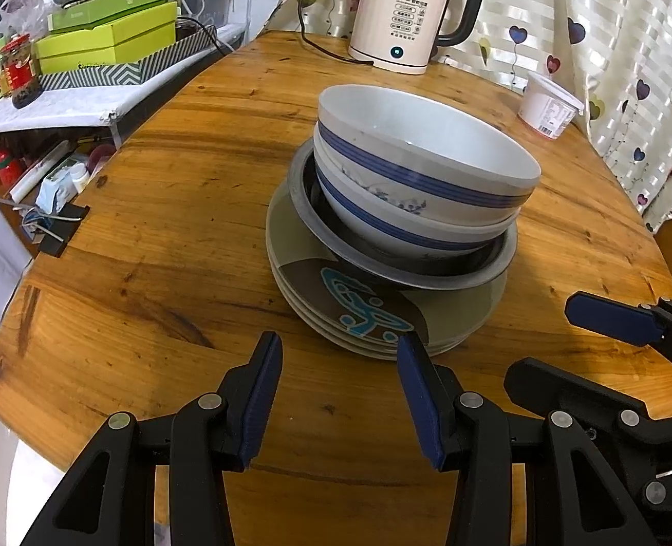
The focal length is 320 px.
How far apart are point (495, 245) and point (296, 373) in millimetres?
123

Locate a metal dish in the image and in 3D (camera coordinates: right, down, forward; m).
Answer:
(302, 183), at (-0.016, -0.043, 0.148)

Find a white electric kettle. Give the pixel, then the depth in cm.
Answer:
(411,7), 34.3 cm

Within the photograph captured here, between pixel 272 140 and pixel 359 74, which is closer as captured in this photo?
pixel 272 140

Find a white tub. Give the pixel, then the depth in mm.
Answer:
(551, 105), 370 mm

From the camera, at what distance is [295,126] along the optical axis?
0.29 meters

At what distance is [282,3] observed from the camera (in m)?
0.43

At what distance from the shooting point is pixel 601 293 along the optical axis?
231 millimetres

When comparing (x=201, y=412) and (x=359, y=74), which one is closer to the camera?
(x=201, y=412)

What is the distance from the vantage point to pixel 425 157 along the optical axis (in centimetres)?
9.4

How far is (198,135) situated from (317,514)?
1.015ft

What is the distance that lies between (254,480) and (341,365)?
7.7cm

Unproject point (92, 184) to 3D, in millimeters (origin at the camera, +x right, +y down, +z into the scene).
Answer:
(-216, -76, 209)

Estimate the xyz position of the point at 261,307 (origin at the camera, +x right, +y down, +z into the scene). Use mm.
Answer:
(-43, 20, 177)

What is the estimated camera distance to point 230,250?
0.641 feet

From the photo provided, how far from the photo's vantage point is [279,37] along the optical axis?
0.49 m

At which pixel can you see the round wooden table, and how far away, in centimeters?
[160, 249], 18.7 centimeters

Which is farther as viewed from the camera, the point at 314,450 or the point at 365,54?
the point at 365,54

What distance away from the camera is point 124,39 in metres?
0.28

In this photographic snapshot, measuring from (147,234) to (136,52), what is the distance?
365 mm

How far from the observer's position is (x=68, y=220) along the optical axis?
7.15 inches
